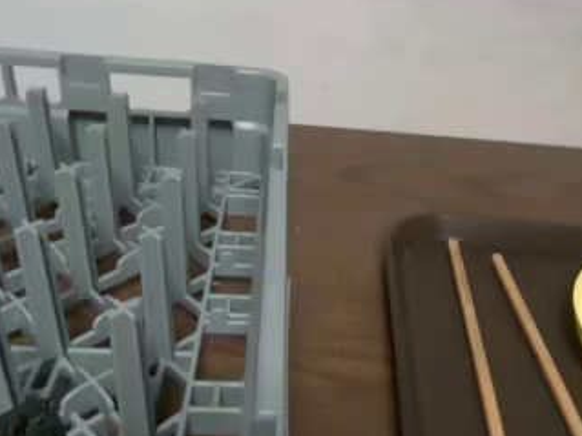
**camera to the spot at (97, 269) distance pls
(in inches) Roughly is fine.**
15 inches

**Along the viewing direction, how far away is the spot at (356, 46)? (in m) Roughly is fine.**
0.57 metres

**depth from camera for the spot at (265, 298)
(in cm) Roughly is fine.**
22 centimetres

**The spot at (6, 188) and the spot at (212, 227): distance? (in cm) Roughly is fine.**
13 centimetres

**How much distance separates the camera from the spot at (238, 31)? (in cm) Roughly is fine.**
57 centimetres

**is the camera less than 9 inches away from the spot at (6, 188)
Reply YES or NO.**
NO

